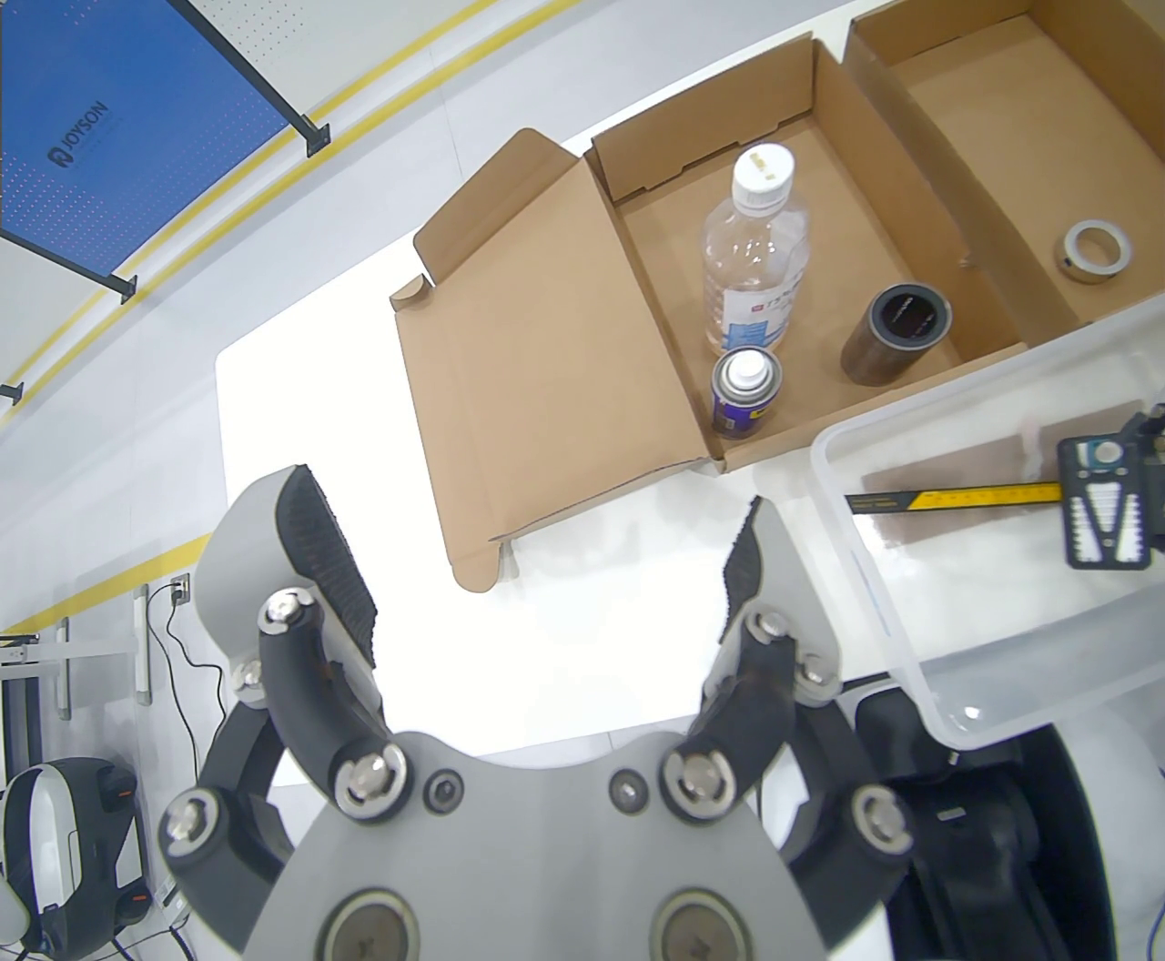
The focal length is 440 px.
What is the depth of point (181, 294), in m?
2.066
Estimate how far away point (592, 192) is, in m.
0.385
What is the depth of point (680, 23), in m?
1.399
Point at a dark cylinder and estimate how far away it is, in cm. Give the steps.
Position in the image: (904, 321)
Edge pixels: (869, 306), (916, 359)
Apparent span = sqrt((916 - 869)^2 + (359 - 306)^2) = 71 px
Physical span ≈ 4.8 cm
Distance from the camera = focal length * physical span / apparent span = 440 * 4.8 / 71 = 29.7 cm
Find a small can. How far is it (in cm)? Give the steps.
Position in the image: (746, 379)
Edge pixels: (712, 392), (777, 392)
Apparent span = 777 - 712 = 65 px
Physical span ≈ 4.1 cm
Distance from the camera = focal length * physical span / apparent span = 440 * 4.1 / 65 = 27.8 cm
